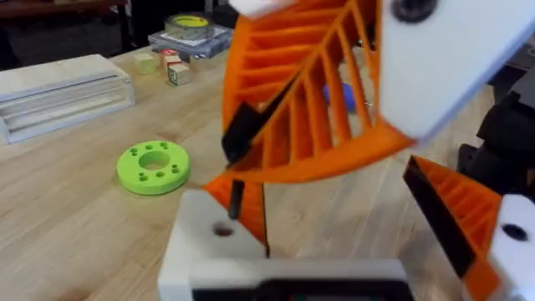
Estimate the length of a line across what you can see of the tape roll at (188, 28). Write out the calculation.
Physical size ≈ 10.2 cm
Opposite edges: (165, 27), (211, 27)
Size in pixels = 211 - 165 = 46 px
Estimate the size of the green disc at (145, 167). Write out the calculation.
Physical size ≈ 8.8 cm
Opposite edges: (116, 167), (190, 167)
Size in pixels = 190 - 116 = 74 px
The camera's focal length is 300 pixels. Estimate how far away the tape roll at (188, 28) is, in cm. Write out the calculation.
Distance from the camera = focal length * physical size / size in pixels = 300 * 10.2 / 46 = 66.5 cm
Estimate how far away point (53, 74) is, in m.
0.46
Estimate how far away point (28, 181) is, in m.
0.36
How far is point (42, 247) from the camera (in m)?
0.30
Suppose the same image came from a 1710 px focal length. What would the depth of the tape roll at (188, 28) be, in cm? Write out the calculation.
Distance from the camera = focal length * physical size / size in pixels = 1710 * 10.2 / 46 = 379.2 cm
